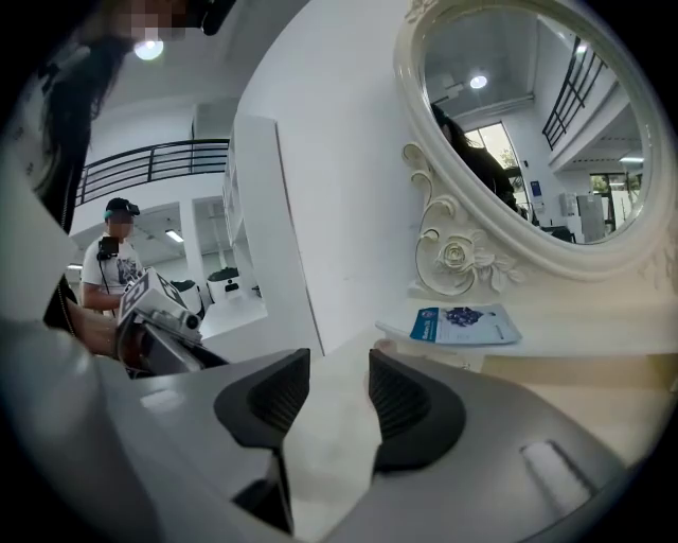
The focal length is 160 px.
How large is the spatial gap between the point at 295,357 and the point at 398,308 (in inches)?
11.04

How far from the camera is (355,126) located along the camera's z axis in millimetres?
367

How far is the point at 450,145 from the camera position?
7.75 inches

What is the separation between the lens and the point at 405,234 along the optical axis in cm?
37.3

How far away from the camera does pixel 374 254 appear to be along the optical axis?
1.524ft

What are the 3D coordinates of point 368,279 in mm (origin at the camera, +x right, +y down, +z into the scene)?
(93, 31, 506)

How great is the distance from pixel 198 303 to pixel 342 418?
2127 millimetres

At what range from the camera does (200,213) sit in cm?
262.7

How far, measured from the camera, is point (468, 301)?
24.4cm

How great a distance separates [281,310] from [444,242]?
75.6cm

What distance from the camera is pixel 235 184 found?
33.07 inches

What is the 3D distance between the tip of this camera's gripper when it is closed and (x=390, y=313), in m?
0.235

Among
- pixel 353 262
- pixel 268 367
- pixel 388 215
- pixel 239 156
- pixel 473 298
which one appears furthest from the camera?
pixel 239 156

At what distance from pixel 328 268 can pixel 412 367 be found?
1.988 ft

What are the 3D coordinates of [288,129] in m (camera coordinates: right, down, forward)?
(-0.263, -0.730, 0.656)

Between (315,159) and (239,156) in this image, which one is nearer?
(315,159)

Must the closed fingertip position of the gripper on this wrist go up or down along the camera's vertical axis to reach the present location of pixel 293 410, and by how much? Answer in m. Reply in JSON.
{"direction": "down", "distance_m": 0.027}

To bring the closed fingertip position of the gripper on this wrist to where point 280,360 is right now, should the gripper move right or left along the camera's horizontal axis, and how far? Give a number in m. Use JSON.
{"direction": "left", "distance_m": 0.026}

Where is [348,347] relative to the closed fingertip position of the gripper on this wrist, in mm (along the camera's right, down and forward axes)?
(29, 141, 271)

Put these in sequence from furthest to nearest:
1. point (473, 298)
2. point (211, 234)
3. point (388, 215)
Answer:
point (211, 234), point (388, 215), point (473, 298)

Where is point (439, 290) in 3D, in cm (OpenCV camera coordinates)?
(19.9, 4.0, 28.6)

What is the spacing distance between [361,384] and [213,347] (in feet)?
2.277

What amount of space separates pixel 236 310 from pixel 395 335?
3.497 ft

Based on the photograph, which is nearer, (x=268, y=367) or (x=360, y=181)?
(x=268, y=367)

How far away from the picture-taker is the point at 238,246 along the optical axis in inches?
47.59

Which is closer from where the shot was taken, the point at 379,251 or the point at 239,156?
the point at 379,251

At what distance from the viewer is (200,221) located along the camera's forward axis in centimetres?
284.8
